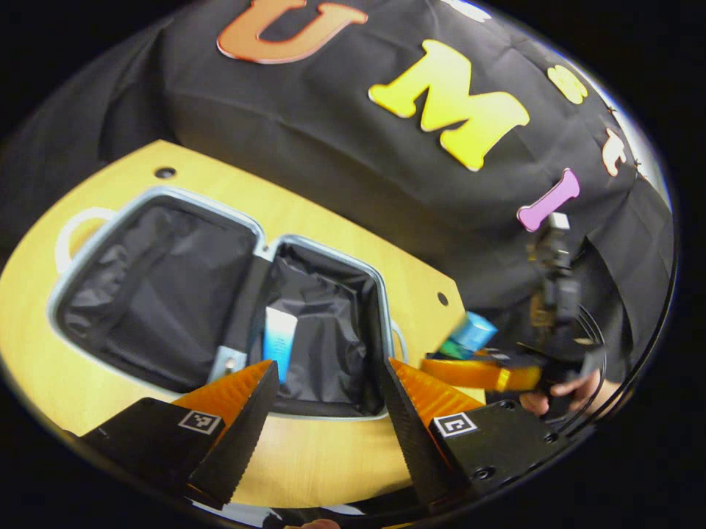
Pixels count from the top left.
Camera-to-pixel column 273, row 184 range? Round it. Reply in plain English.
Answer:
The distance between the lens and pixel column 273, row 184 is 53 centimeters.
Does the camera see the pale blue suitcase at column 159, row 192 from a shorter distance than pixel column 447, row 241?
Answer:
Yes
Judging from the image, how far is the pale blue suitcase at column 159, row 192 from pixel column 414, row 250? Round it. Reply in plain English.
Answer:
The vector from the pale blue suitcase at column 159, row 192 to pixel column 414, row 250 has a length of 66 centimeters.
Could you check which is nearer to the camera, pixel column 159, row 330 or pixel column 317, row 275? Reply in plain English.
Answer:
Of the two, pixel column 159, row 330 and pixel column 317, row 275, the one nearest the camera is pixel column 159, row 330.
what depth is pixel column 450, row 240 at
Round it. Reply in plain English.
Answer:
In this image, the depth of pixel column 450, row 240 is roughly 67 centimeters.
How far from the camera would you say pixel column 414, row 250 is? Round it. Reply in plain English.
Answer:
The camera is separated from pixel column 414, row 250 by 70 centimeters.
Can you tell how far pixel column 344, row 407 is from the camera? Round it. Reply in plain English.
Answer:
Relative to the camera, pixel column 344, row 407 sits at a depth of 27 centimeters.
